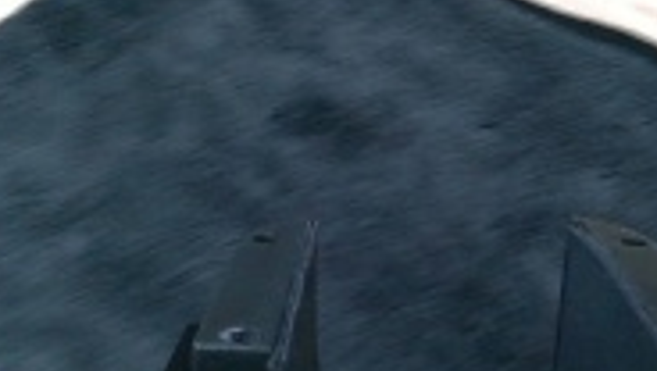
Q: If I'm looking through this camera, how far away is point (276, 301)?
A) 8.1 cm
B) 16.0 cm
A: A)
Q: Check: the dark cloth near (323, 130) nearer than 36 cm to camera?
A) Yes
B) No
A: A)
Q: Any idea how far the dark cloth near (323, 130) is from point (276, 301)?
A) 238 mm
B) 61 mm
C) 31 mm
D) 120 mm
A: D)
